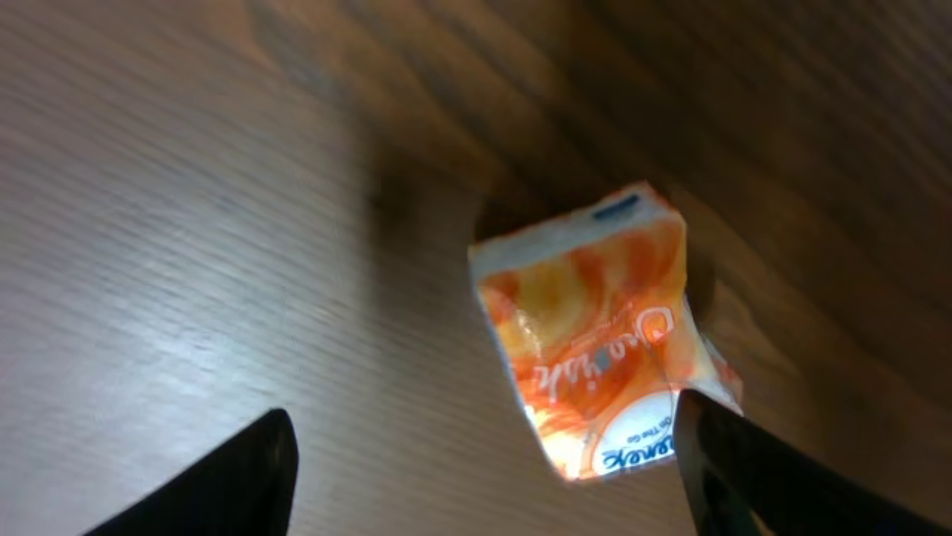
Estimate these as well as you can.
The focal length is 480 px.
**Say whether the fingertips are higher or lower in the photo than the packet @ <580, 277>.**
lower

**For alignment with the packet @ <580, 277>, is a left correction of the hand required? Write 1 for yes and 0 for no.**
0

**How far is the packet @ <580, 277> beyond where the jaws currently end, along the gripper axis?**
34 millimeters

